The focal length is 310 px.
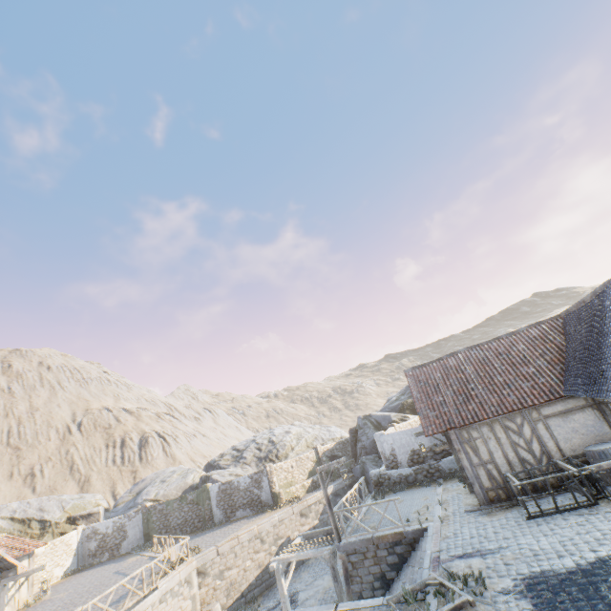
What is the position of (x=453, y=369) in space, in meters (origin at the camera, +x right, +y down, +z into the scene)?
(7.35, 3.19, 15.12)

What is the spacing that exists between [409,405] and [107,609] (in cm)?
2881

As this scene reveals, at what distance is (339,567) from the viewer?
1883cm

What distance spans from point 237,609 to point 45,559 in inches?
710

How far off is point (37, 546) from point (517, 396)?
30897 millimetres

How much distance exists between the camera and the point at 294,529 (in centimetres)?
2203

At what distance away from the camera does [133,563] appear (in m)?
21.8

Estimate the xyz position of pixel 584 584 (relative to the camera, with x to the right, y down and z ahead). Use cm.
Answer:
(588, 588, 643)

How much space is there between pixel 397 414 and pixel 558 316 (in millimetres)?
18486

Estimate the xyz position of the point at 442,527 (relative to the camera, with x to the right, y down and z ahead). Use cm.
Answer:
(508, 822, 1132)

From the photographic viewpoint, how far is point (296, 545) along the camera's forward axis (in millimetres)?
15211

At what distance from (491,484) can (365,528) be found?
534 centimetres

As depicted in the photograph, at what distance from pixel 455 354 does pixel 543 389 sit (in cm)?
424

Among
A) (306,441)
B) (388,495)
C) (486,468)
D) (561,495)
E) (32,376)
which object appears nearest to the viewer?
(561,495)

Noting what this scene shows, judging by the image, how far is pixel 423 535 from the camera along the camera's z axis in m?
11.9

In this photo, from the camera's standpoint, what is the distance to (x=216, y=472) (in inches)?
1232

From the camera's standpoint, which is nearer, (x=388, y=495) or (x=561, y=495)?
(x=561, y=495)

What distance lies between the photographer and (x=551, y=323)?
47.5 feet

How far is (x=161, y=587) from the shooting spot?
1495 cm

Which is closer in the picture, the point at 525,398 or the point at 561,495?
the point at 561,495

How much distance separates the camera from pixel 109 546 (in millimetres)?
26938

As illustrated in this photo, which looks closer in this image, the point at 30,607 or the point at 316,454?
the point at 30,607

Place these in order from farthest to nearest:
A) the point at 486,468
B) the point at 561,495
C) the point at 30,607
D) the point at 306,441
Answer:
the point at 306,441
the point at 30,607
the point at 486,468
the point at 561,495
